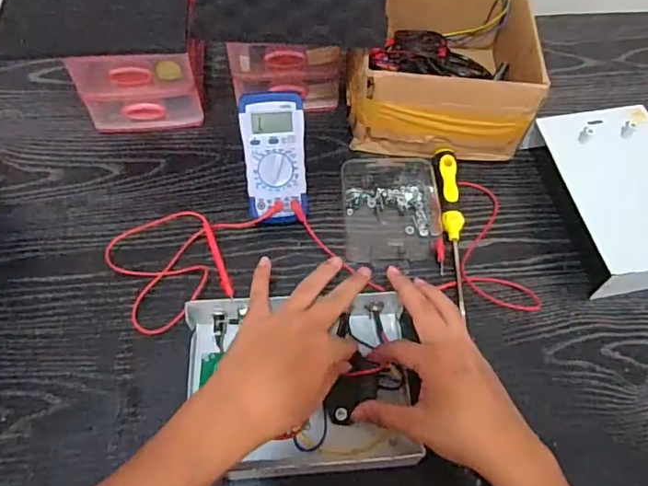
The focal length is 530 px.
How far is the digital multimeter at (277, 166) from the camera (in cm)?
57.3
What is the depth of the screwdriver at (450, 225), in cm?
59.0
